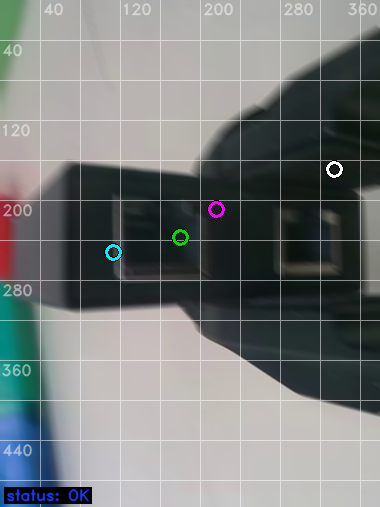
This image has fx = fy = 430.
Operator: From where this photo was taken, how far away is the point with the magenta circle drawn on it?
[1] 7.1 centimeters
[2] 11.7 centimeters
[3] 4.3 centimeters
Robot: [1]
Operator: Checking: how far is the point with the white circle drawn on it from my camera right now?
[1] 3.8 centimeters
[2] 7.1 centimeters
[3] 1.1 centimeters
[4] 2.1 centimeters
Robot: [2]
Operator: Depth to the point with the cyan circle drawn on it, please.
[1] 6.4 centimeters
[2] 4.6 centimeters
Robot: [1]
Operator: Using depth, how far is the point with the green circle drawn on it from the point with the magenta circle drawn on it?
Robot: 0.8 centimeters
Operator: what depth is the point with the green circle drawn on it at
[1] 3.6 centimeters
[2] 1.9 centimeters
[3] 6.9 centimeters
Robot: [3]
